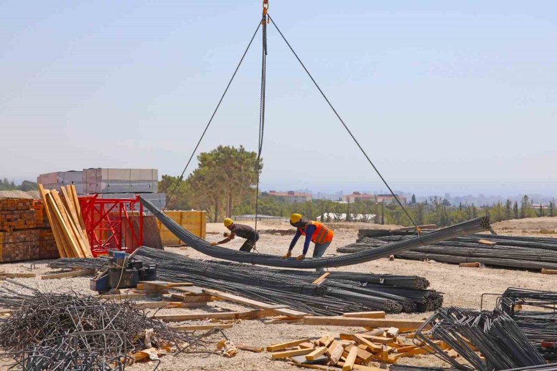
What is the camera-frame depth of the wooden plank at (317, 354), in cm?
717.8
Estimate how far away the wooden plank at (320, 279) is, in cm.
1149.2
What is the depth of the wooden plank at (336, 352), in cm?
722.1
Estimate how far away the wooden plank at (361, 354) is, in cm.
723.8
